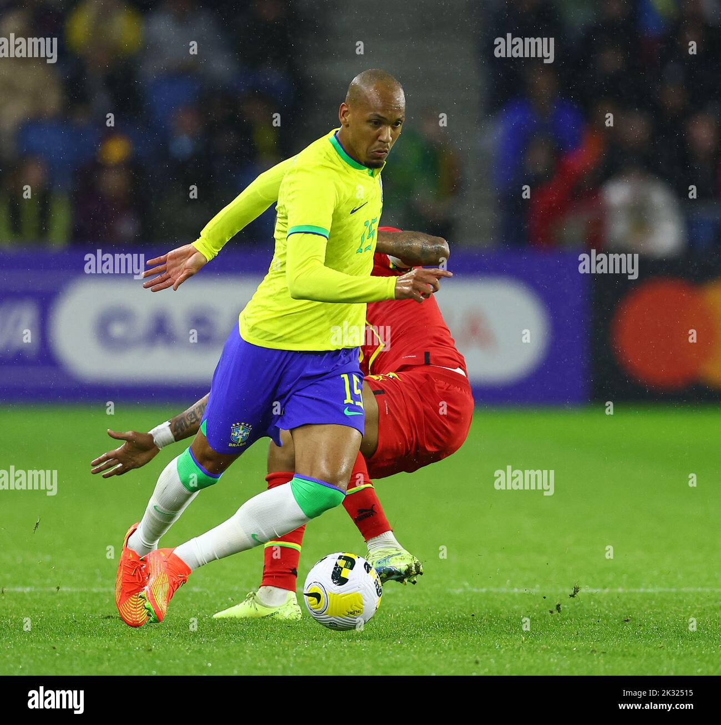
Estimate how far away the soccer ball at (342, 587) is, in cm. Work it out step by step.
Edge pixels: (303, 591), (382, 591)
True span ≈ 28.8 cm
Span in pixels = 382 - 303 = 79 px
Focal length ≈ 1260 px
Distance from the camera = focal length · true span / span in pixels = 1260 · 28.8 / 79 = 459.3 cm
